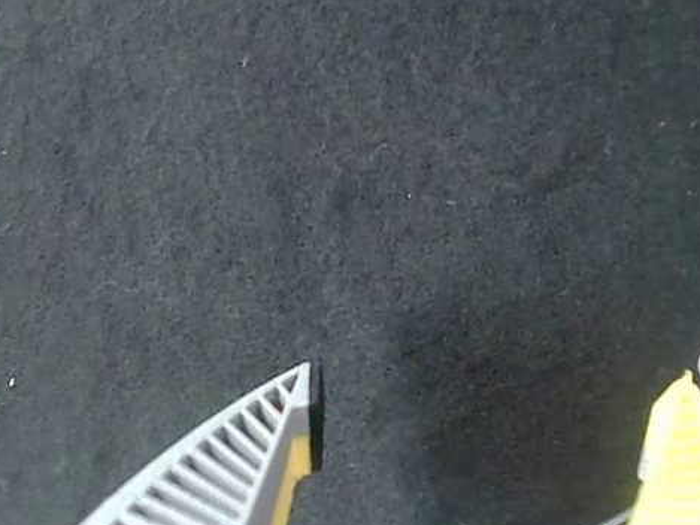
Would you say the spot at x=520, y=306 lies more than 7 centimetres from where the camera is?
Yes
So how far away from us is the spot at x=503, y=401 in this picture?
13.9 centimetres
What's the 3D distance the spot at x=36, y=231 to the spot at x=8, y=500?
7.2 centimetres
